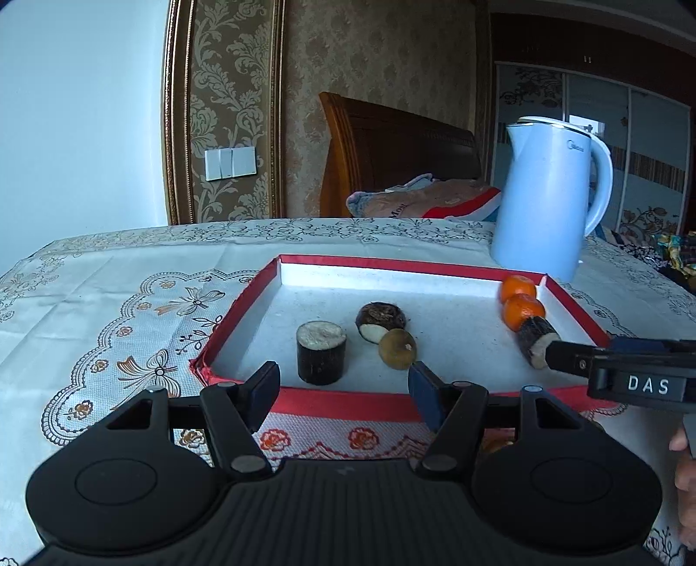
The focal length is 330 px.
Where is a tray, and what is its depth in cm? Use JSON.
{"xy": [450, 305], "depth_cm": 32.6}
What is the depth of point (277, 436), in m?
0.180
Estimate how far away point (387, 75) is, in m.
1.390
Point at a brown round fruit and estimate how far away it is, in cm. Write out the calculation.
Pixel: (397, 345)
Endpoints: (385, 363), (410, 335)
Span in the image = √((410 - 385)² + (363 - 335)²) = 38 px
True span ≈ 2.8 cm
Depth = focal length × true span / span in the image = 330 × 2.8 / 38 = 24.3 cm
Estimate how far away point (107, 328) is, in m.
0.262
